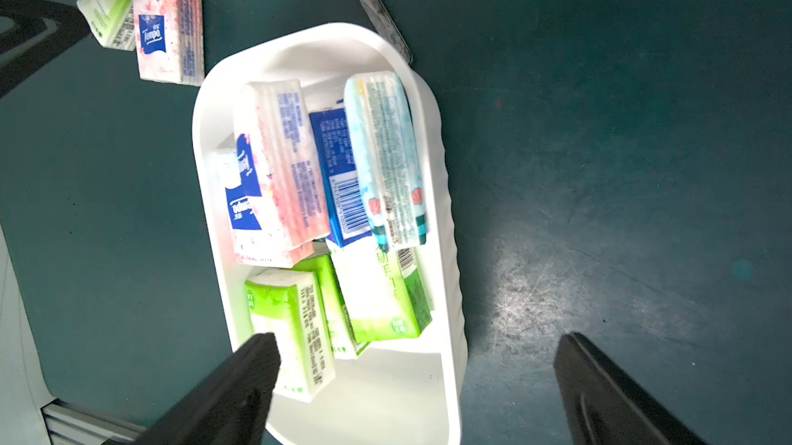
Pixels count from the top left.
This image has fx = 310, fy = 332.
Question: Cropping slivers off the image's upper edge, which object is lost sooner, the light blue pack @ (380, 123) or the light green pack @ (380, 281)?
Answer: the light blue pack

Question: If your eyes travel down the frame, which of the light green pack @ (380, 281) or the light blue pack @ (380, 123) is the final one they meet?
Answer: the light green pack

